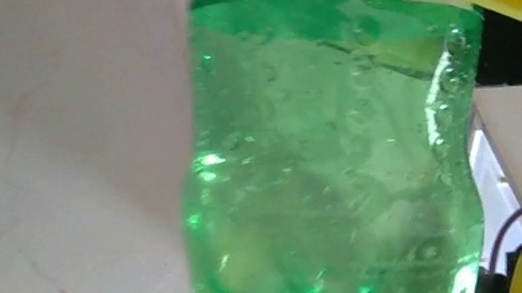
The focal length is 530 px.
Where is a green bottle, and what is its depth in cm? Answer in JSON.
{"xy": [334, 211], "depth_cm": 8.8}
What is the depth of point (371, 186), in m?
0.088
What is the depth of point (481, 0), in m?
0.086
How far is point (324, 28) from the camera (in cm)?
8.9
